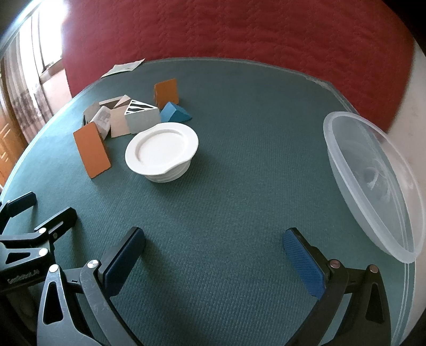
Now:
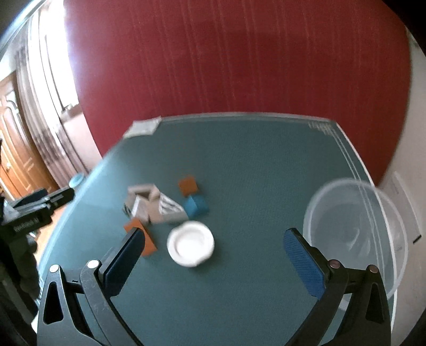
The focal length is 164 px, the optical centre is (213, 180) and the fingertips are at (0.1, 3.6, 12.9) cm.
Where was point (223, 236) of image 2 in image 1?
[206, 150]
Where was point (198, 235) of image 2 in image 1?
[174, 138]
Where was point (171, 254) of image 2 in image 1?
[129, 163]
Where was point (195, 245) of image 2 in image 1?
[168, 150]
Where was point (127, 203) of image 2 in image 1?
[87, 115]
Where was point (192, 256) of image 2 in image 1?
[162, 164]
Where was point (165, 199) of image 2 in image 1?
[135, 102]
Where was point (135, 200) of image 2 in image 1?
[97, 111]
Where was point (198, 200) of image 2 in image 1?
[178, 107]
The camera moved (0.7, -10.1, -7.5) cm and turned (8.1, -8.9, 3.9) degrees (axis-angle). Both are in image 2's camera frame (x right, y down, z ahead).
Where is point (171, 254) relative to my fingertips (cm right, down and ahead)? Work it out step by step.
Same point in image 1: (129, 163)
Lens distortion: too large to triangulate
Depth by eye ≈ 21.4 cm
Right of the camera ≈ -6.1 cm
Down from the camera ≈ 10.7 cm
From the fingertips = (right, down, depth) − fingertips = (-6.1, 10.7, 21.4) − (0.1, 3.6, 12.9) = (-6.2, 7.1, 8.5) cm
Between the fingers? no
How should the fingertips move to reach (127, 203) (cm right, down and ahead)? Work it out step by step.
Same point in image 1: (87, 115)
Lens distortion: too large to triangulate
Depth by eye ≈ 28.5 cm
Right of the camera ≈ -16.7 cm
Down from the camera ≈ 4.6 cm
From the fingertips = (right, down, depth) − fingertips = (-16.7, 4.6, 28.5) − (0.1, 3.6, 12.9) = (-16.8, 1.0, 15.6) cm
Between the fingers? no
